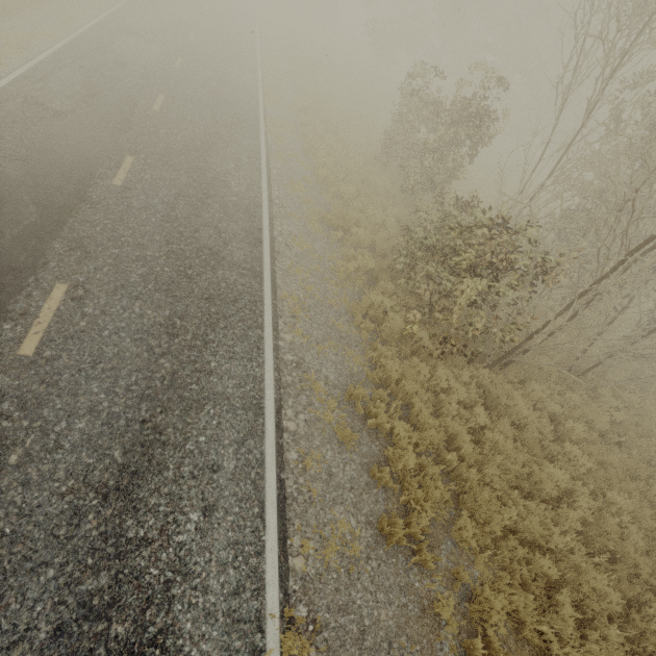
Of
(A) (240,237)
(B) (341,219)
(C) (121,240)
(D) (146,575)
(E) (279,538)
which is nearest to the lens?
(D) (146,575)

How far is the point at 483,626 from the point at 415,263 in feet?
24.1

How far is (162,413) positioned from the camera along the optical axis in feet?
16.5

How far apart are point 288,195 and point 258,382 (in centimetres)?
749

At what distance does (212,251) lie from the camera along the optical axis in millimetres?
7758

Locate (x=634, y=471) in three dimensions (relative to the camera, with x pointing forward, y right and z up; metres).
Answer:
(7.97, 7.33, -3.43)

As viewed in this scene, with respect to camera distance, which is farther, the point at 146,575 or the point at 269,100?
the point at 269,100

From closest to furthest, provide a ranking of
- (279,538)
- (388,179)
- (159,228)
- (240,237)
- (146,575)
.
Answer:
1. (146,575)
2. (279,538)
3. (159,228)
4. (240,237)
5. (388,179)

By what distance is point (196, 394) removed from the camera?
17.8 feet

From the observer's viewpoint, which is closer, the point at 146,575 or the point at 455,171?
the point at 146,575

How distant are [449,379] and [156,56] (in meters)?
17.5

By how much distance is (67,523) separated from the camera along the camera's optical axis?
3.85 metres

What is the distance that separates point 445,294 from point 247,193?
21.1 ft

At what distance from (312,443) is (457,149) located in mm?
11073

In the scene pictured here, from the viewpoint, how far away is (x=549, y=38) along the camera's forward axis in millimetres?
24411

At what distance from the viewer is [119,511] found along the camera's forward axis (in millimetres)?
4094

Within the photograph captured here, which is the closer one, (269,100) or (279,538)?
(279,538)

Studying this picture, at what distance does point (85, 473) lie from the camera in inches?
166

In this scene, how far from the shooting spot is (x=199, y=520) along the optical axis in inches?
172

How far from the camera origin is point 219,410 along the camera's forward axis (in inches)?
213

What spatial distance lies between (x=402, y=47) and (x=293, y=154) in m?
25.2

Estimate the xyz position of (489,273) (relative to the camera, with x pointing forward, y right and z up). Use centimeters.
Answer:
(759, 368, 124)

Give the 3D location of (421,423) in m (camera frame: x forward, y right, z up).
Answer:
(6.57, 1.84, -1.89)
